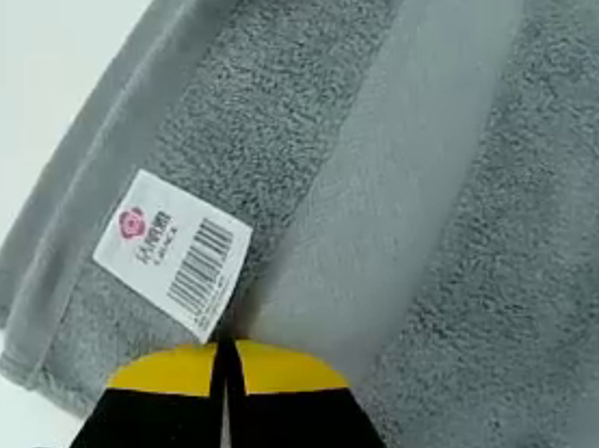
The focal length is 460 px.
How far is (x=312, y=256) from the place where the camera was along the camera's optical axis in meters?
0.122

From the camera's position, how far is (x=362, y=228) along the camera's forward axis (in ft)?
0.404

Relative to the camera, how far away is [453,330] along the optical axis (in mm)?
121

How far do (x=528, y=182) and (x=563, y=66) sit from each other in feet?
0.150

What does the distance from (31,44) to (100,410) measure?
127mm

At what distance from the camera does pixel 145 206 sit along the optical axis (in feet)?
0.390

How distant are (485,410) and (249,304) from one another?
77 mm

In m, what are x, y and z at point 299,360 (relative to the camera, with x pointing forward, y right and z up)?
(0.099, 0.001, -0.030)

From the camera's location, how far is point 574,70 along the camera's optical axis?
0.437 ft

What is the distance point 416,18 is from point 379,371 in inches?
4.10

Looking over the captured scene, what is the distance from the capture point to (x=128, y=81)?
0.432 ft

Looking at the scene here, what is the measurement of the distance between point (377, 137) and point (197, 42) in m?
0.059

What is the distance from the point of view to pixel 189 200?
11.9cm

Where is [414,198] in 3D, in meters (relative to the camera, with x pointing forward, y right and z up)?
(0.124, 0.032, 0.006)

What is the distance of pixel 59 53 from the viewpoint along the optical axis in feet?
0.436

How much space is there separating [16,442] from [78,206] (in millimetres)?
88

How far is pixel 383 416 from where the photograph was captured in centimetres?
11.9

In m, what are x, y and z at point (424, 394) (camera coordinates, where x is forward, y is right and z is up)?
(0.120, 0.036, -0.049)
